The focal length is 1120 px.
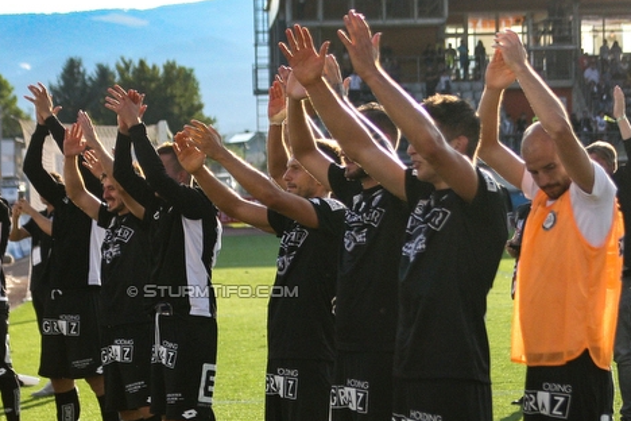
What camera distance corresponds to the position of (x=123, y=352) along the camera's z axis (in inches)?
287

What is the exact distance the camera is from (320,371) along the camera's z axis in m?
5.53

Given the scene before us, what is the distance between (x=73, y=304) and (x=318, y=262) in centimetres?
357

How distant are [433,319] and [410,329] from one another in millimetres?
104

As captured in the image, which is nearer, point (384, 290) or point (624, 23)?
point (384, 290)

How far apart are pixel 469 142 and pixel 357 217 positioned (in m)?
0.65

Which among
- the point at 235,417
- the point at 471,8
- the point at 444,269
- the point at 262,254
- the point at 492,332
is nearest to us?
the point at 444,269

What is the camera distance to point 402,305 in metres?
4.28

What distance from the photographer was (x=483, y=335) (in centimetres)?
424

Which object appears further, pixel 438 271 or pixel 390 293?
pixel 390 293

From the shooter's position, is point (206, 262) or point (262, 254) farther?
point (262, 254)

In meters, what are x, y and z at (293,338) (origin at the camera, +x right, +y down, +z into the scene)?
(-0.11, 0.63, 5.57)

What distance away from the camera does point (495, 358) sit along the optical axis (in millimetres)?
13695

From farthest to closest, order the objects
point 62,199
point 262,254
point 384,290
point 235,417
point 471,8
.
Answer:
point 471,8 > point 262,254 > point 235,417 > point 62,199 > point 384,290

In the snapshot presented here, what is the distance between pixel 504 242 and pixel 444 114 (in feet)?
1.85

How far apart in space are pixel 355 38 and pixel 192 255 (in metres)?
2.65

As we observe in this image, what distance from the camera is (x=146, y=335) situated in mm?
7242

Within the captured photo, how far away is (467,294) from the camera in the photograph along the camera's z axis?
417 cm

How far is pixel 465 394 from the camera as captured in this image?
4059 mm

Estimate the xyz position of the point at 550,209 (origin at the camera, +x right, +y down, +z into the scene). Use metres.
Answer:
(0.94, 0.00, 4.64)

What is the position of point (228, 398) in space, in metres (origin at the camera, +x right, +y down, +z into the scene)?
(-0.87, 1.89, 11.17)

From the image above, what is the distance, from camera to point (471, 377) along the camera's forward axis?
4073 millimetres

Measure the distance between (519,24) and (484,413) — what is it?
51558 mm
